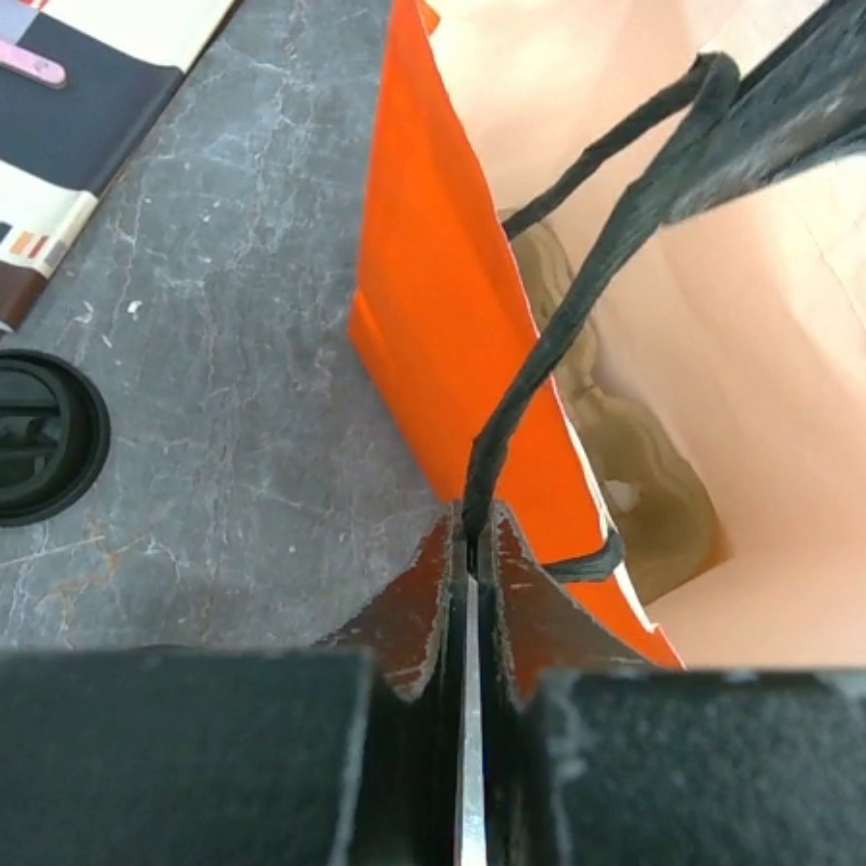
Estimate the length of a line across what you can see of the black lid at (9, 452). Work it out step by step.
Actual span: about 8.7 cm
Opposite edges: (9, 351), (9, 525)
Apparent span = 525 - 351 = 174 px
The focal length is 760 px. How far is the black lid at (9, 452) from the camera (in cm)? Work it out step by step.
Distance = focal length * actual span / apparent span = 760 * 8.7 / 174 = 38.0 cm
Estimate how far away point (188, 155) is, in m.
0.430
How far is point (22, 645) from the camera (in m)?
0.358
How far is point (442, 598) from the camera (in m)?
0.096
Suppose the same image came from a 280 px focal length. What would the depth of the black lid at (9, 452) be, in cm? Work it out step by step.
Distance = focal length * actual span / apparent span = 280 * 8.7 / 174 = 14.0 cm
